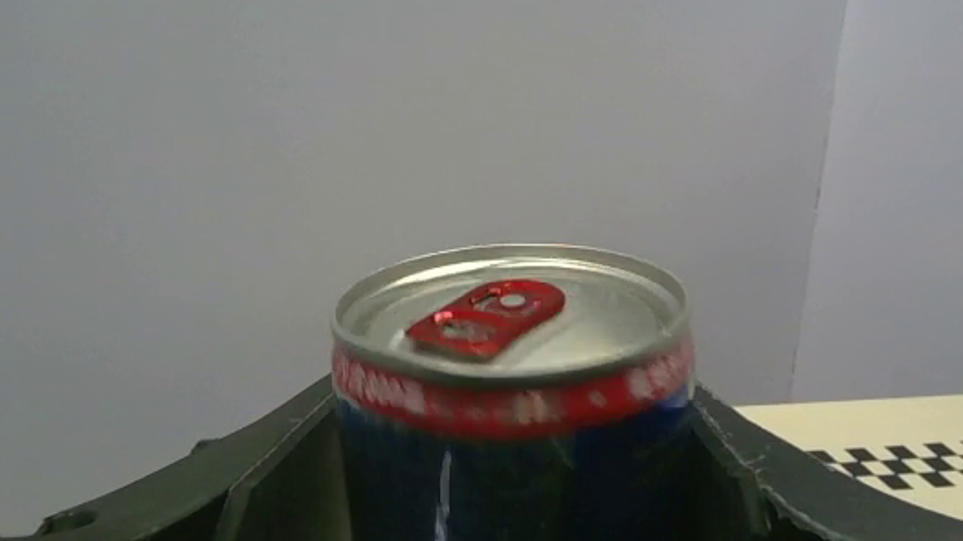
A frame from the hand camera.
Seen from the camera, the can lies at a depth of 97 millimetres.
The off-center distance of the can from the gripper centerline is 3 millimetres right.
